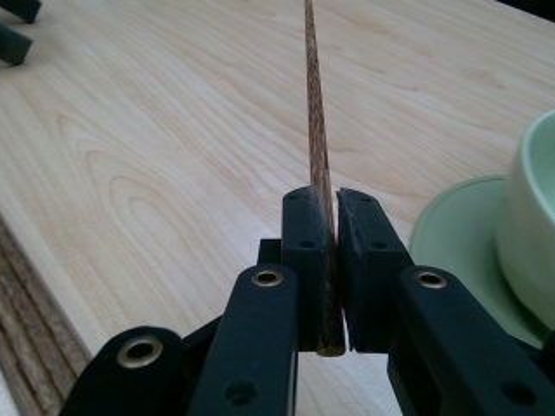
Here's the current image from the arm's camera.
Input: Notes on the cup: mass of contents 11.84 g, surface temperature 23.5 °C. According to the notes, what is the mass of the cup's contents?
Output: 11.84 g
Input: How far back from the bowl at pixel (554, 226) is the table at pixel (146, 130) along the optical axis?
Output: 13.1 cm
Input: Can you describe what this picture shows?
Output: A black gripper holds a thin, dark brown stick above a light wood-grain surface, with a pale green cup and saucer off to the right.
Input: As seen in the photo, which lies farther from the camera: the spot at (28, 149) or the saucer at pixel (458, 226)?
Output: The spot at (28, 149)
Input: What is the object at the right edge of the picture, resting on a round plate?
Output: A cup
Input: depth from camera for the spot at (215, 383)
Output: 5.0 cm
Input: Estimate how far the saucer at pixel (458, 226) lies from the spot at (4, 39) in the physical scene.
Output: 33.1 cm
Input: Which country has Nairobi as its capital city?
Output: Nairobi is the capital of Kenya.
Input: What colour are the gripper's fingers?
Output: Black
